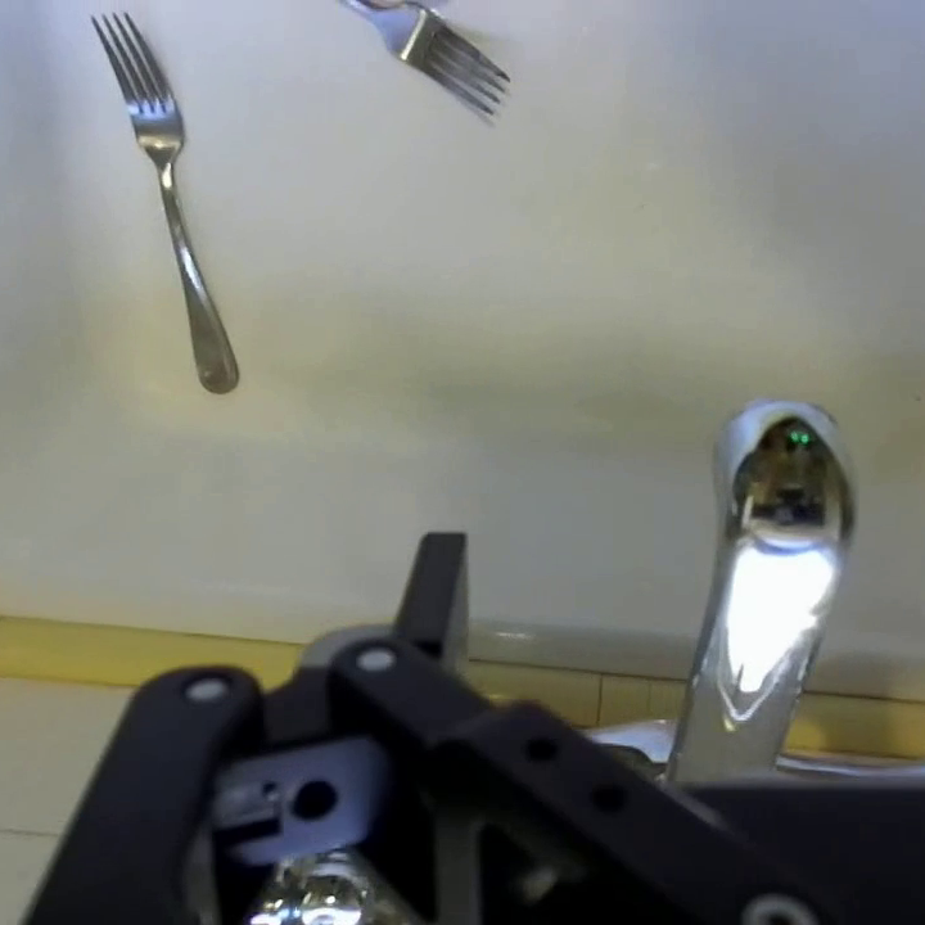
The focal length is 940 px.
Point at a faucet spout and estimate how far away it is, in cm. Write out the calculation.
Location: (784, 486)
Opposite edges: (712, 588), (830, 606)
Span in the image = √((830 − 712)² + (606 − 588)²) = 119 px
Actual span ≈ 2.6 cm
Distance from the camera = focal length × actual span / span in the image = 940 × 2.6 / 119 = 20.5 cm
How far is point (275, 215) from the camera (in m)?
0.54
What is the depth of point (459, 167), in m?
0.53
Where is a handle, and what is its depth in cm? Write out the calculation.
Location: (213, 351)
Opposite edges: (166, 163), (223, 391)
Span in the image = √((223 − 166)² + (391 − 163)²) = 235 px
Actual span ≈ 13.6 cm
Distance from the camera = focal length × actual span / span in the image = 940 × 13.6 / 235 = 54.4 cm
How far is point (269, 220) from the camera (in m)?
0.54
